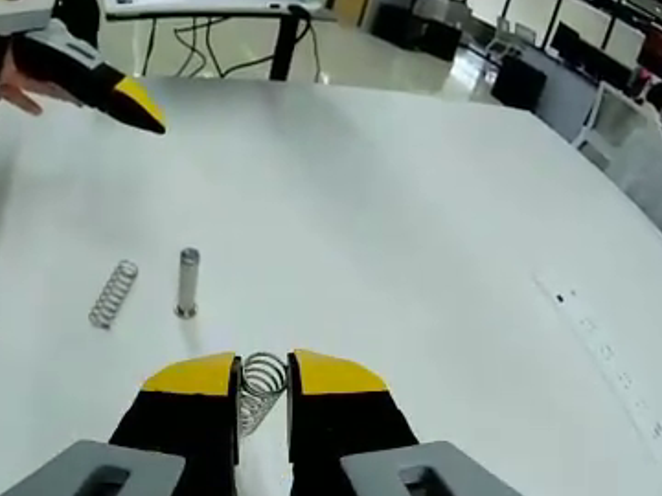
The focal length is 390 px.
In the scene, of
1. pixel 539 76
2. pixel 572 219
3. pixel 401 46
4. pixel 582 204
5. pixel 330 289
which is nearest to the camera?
pixel 330 289

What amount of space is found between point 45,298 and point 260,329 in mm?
151

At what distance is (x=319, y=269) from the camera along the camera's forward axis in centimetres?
31.9

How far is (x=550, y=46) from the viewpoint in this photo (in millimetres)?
3975

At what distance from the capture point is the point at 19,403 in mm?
160

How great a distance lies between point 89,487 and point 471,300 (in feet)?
1.13

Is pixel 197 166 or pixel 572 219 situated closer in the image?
pixel 197 166

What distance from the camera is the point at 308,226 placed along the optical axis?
35.2 centimetres

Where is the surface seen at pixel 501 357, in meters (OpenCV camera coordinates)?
(0.148, 0.097, 0.306)

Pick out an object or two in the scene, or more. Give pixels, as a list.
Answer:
- spring (263,388)

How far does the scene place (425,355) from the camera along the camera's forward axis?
28.8 cm

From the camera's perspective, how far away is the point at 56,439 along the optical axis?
157mm

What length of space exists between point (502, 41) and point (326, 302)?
5.71 metres

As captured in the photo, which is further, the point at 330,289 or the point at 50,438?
the point at 330,289

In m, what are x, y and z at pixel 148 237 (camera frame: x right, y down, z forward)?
(-0.142, -0.005, 0.283)

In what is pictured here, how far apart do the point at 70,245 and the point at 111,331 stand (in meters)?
0.09

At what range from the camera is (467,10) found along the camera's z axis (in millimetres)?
4618

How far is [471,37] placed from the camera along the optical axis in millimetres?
4995
